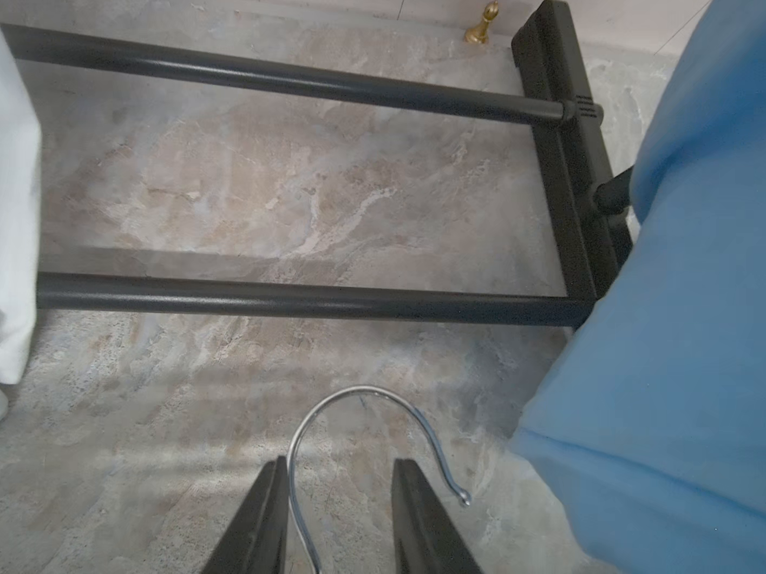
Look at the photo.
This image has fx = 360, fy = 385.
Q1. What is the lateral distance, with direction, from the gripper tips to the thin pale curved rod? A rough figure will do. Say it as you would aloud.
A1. right by one centimetre

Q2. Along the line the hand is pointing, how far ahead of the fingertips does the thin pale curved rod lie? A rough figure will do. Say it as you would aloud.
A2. eleven centimetres

